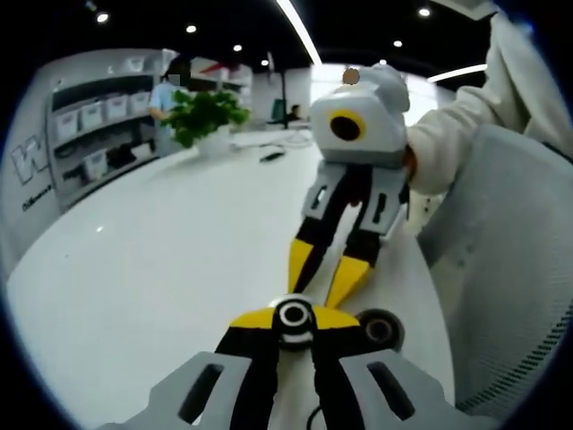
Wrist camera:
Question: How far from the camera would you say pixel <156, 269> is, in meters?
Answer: 0.177 m

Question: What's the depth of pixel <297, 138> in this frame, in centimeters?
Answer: 103.7 cm

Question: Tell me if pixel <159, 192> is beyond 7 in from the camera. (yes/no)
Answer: yes

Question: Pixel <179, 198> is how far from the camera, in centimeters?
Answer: 35.4 cm

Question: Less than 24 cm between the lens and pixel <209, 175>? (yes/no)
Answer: no

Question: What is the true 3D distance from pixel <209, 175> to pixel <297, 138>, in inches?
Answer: 27.7 in

